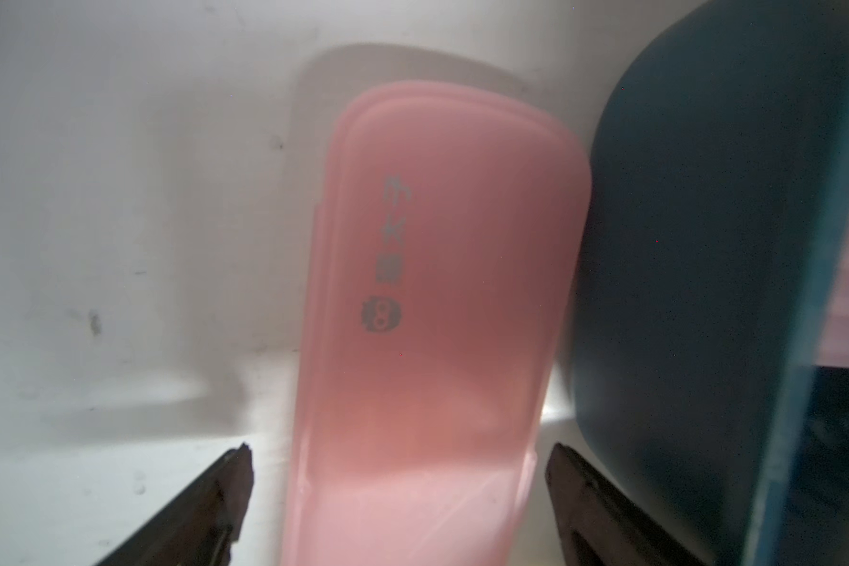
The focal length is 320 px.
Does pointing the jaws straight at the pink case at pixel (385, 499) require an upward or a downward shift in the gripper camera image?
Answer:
down
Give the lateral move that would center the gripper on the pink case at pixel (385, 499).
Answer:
0.2 in left
